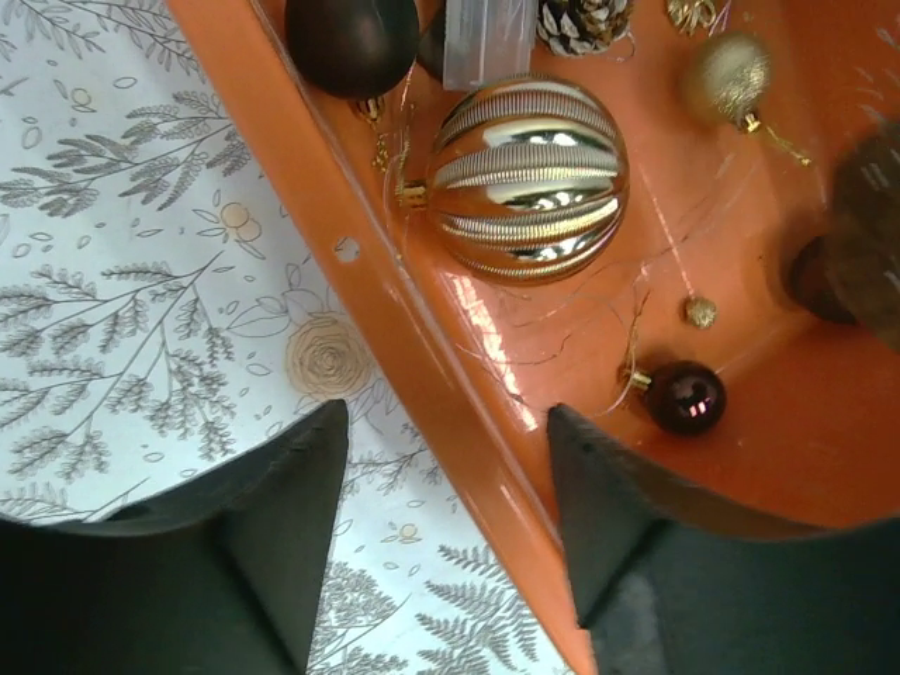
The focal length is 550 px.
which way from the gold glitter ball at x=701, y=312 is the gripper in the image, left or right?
Left
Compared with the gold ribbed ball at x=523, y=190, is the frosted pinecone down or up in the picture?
Up
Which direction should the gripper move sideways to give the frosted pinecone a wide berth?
Left
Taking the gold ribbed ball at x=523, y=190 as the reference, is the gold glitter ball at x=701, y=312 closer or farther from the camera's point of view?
Farther
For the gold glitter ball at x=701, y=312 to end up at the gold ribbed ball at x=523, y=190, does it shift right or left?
Left
